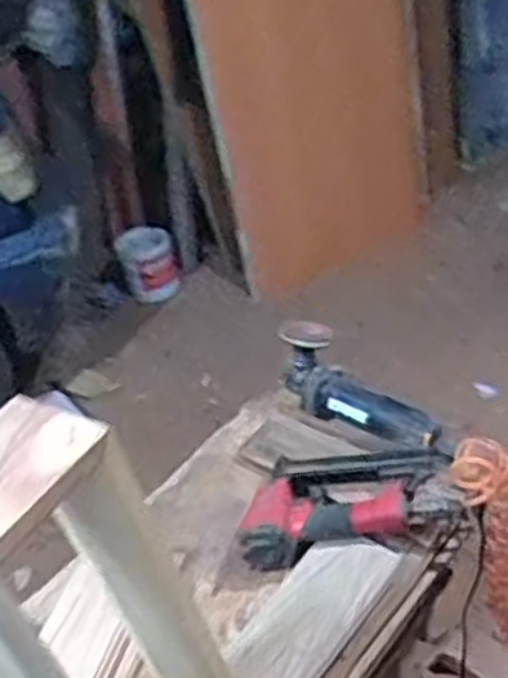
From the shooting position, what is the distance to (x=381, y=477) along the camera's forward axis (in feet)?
3.700

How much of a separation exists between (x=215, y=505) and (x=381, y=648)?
0.968ft

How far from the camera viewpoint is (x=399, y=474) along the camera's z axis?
1.121 meters

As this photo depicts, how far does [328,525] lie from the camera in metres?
1.067

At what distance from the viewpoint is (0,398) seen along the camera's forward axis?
253.4 centimetres

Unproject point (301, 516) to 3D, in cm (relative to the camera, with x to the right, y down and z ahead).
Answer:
(5.7, 21.5, 108.1)

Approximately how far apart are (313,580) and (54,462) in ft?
1.579

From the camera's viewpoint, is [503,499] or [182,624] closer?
[182,624]

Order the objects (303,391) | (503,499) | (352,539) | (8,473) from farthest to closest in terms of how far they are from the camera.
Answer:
(303,391) → (503,499) → (352,539) → (8,473)

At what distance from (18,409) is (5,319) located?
187.1 cm

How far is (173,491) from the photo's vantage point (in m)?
1.208

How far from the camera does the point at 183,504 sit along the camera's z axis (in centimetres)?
119.5

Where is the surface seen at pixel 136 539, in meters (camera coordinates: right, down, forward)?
(-0.090, 0.155, 0.699)

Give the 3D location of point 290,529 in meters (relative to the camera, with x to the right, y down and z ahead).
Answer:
(0.044, 0.226, 1.062)

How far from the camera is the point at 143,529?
69.7 cm

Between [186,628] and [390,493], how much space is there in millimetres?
385

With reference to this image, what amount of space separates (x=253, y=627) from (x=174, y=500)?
0.829 ft

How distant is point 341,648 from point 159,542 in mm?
375

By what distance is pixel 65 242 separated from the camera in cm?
248.5

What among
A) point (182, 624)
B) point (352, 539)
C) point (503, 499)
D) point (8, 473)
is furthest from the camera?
point (503, 499)

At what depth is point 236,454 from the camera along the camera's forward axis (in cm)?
124.7
